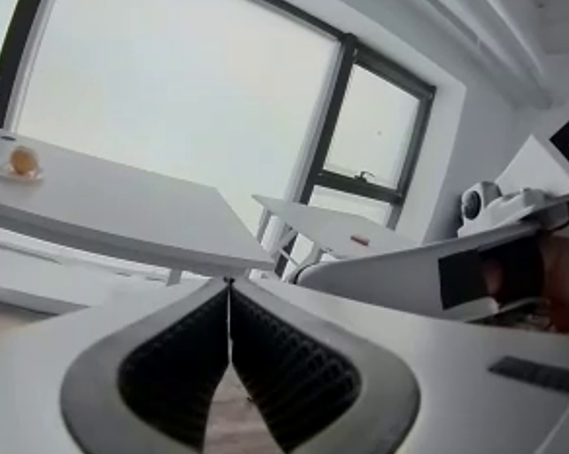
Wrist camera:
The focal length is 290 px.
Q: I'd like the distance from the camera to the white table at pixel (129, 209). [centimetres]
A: 63.4 cm
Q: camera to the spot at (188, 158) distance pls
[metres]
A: 1.438 m
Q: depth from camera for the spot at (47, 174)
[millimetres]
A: 596 mm
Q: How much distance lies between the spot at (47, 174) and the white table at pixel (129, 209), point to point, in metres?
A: 0.251 m
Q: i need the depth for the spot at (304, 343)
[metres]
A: 0.086 m
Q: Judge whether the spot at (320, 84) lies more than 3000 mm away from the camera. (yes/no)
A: No
